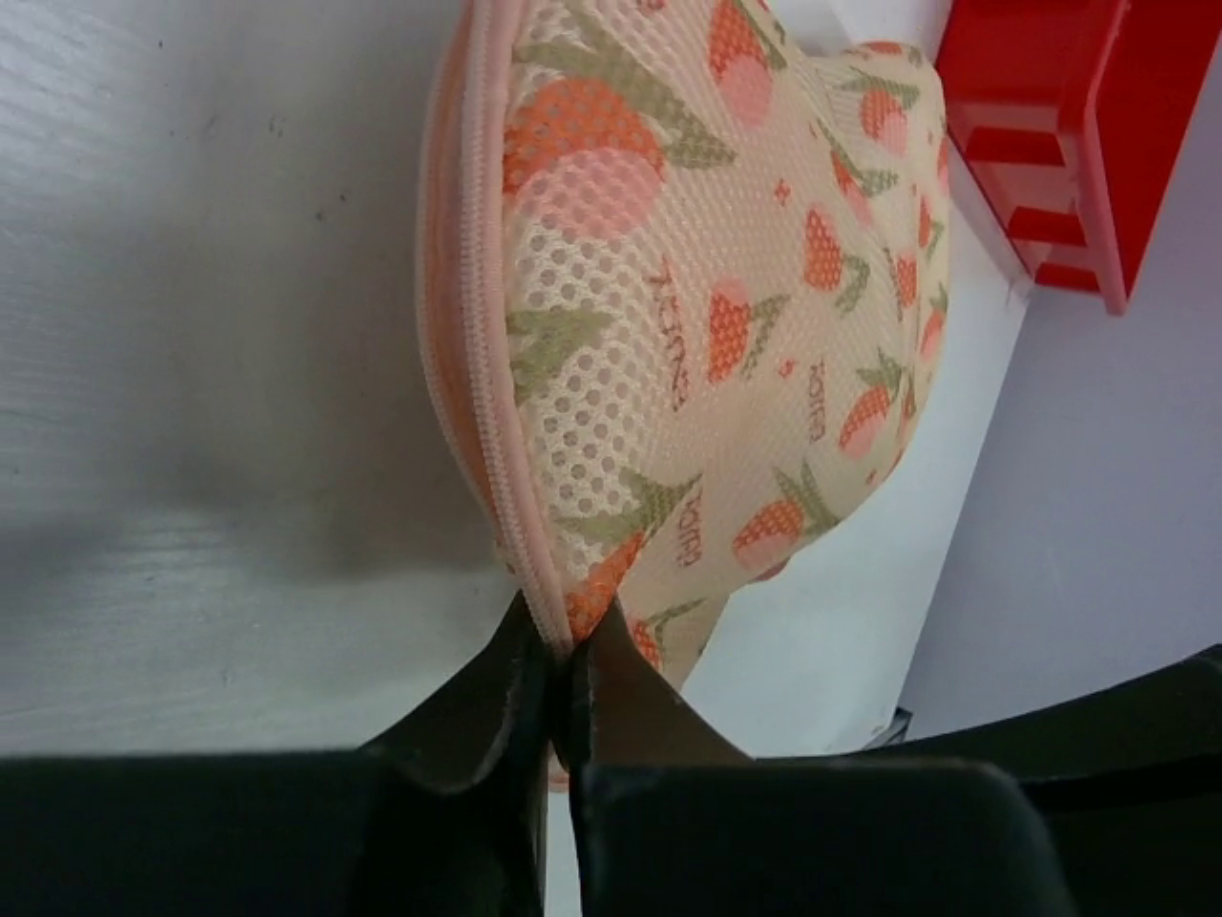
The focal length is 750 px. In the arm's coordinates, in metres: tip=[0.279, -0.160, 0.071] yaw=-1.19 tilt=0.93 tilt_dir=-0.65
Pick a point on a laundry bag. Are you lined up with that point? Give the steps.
Laundry bag: at (707, 287)
Where the gripper would land if lowered straight down: (397, 495)
Offset right in the picture ≈ 0.018 m
Offset up in the picture ≈ 0.058 m
Picture right, in the arm's axes = (cos(yaw), sin(yaw)) = (cos(-1.19), sin(-1.19)) = (0.372, -0.928)
Picture up, in the arm's axes = (-sin(yaw), cos(yaw)) = (0.928, 0.372)
Move = offset right * picture right + offset up * picture up = 0.018 * (0.372, -0.928) + 0.058 * (0.928, 0.372) = (0.061, 0.005) m
Goal = tip + move = (0.279, -0.160) + (0.061, 0.005) = (0.340, -0.155) m
Distance to move = sqrt(0.061^2 + 0.005^2) = 0.061 m
Lined up (within 0.02 m)? 0.061 >= 0.02, so no
